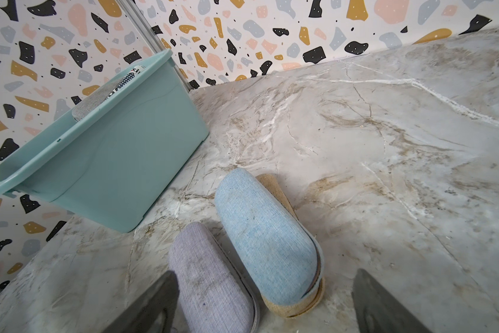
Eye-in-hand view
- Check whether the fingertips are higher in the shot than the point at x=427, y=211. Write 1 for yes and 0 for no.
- 0.
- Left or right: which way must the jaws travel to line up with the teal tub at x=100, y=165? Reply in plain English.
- Left!
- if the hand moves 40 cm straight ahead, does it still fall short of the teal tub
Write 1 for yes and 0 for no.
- 0
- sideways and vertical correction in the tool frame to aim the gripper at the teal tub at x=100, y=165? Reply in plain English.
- You'd move 25.6 cm left and 4.9 cm down.
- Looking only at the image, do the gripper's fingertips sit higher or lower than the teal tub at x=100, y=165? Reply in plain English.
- In the image, the gripper's fingertips appear lower than the teal tub at x=100, y=165.
